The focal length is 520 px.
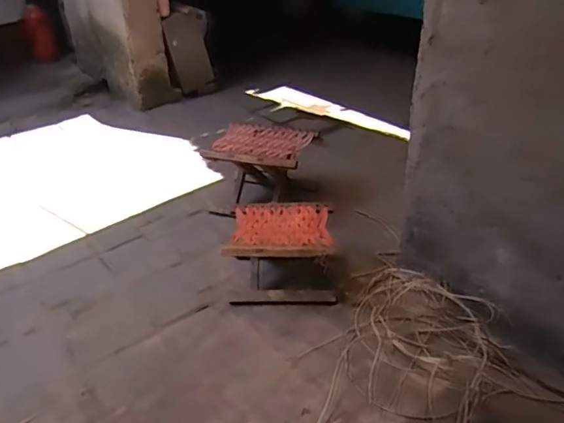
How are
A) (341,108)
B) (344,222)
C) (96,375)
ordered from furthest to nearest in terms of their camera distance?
(341,108) > (344,222) > (96,375)

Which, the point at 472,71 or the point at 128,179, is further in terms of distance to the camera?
the point at 128,179

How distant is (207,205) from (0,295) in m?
0.727

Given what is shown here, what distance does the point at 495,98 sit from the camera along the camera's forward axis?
3.449 feet

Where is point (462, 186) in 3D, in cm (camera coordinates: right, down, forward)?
(41.4, -5.8, 122.1)

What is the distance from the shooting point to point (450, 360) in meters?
1.141

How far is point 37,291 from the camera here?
1.467m

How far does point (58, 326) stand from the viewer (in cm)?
133.5

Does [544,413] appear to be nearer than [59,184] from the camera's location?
Yes

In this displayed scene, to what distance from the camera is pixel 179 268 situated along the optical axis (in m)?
1.506

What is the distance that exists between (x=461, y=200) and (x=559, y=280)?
26.3cm

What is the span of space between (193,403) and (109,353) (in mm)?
282

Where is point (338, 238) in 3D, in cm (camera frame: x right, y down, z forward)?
(19.5, 9.4, 181.4)

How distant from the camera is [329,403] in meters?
1.101

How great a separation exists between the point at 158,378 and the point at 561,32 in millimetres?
1047

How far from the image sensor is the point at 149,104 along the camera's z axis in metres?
2.690

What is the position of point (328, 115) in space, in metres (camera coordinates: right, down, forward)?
(0.225, -0.477, 2.574)

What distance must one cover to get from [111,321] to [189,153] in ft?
4.084

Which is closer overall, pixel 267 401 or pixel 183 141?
pixel 267 401

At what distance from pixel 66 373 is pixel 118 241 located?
553 mm

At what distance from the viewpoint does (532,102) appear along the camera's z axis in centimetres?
99.6

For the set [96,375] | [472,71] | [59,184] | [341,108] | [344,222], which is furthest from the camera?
[341,108]

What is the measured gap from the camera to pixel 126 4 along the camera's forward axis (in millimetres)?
2401
